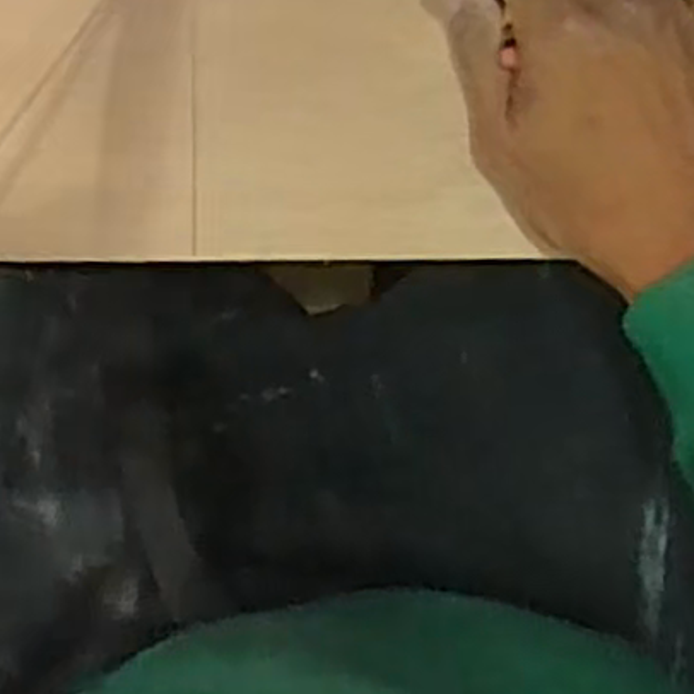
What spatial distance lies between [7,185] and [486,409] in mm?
218

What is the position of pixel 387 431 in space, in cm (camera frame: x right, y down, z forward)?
(1.8, 3.7, 54.3)

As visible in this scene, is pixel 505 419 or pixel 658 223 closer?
pixel 658 223

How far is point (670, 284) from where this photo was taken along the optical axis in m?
0.433

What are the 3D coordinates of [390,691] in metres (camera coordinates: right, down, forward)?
(0.015, 0.114, 0.406)

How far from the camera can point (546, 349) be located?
0.519 meters

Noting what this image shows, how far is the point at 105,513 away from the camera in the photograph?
1.694ft

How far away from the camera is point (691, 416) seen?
441mm

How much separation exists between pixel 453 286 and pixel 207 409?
0.122 m

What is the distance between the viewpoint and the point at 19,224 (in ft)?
1.629

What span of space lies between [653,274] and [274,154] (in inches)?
6.32

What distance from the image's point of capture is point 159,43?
491 millimetres

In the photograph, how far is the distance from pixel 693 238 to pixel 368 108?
5.60 inches

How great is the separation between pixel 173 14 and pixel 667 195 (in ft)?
0.677

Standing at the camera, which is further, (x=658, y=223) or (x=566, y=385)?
(x=566, y=385)

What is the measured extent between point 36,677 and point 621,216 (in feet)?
0.925

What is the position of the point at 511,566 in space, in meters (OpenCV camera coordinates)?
(0.072, 0.095, 0.527)

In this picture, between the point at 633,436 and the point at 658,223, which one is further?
the point at 633,436

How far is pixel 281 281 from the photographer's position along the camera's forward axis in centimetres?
54.4

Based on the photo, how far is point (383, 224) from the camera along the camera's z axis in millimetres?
499

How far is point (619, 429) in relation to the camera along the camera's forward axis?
50.4cm
